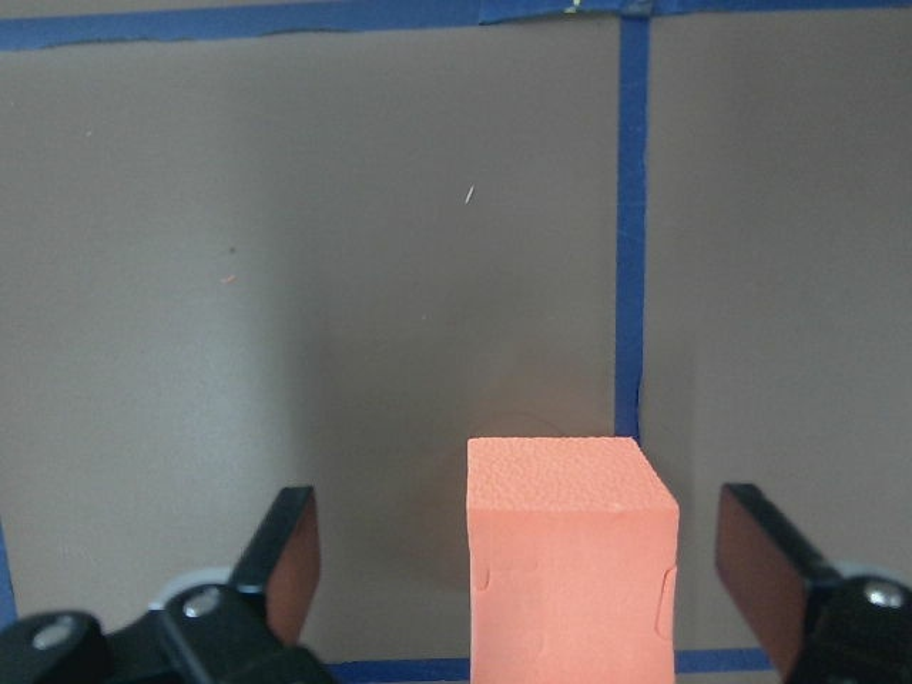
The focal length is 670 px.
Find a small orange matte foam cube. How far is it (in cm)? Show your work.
Location: (572, 513)
Edge pixels: (470, 560), (674, 560)
Apparent size = 674 − 470 = 204 px
Actual size ≈ 5.7 cm
Depth = focal length × actual size ÷ apparent size = 670 × 5.7 ÷ 204 = 18.7 cm
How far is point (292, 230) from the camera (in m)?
0.23
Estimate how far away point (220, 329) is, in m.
0.24
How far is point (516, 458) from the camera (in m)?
0.23
